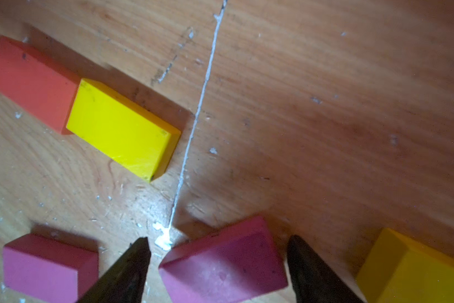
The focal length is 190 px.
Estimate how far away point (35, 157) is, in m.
0.134
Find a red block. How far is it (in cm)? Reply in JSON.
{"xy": [29, 78], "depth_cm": 11.0}
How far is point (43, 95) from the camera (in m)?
0.109
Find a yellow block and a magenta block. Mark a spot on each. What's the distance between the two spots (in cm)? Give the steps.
Yellow block: pixel (408, 277), depth ≈ 7.5 cm
Magenta block: pixel (223, 269), depth ≈ 9.2 cm
Gap in the image plane ≈ 7.4 cm
Depth gap = 9.2 − 7.5 = 1.7 cm
Total distance = √(gap in the image plane² + depth gap²) = √(7.4² + 1.7²) = 7.6 cm
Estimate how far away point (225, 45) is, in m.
0.098
